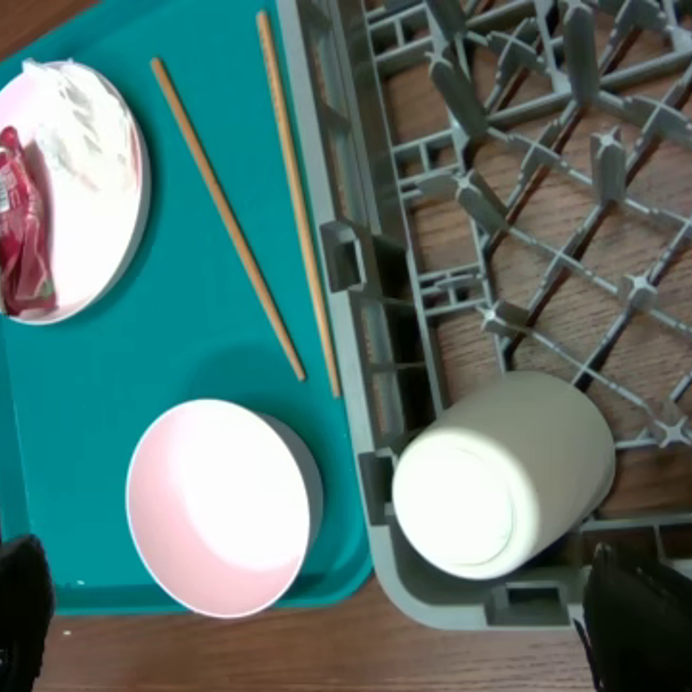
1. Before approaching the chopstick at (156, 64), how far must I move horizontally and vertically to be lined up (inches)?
4.3 left, 2.7 up
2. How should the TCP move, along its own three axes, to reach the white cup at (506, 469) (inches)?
2.5 right, 2.2 down, 4.0 forward
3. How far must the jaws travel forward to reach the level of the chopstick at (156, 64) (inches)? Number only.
15.3
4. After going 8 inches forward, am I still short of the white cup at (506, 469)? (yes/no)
No.
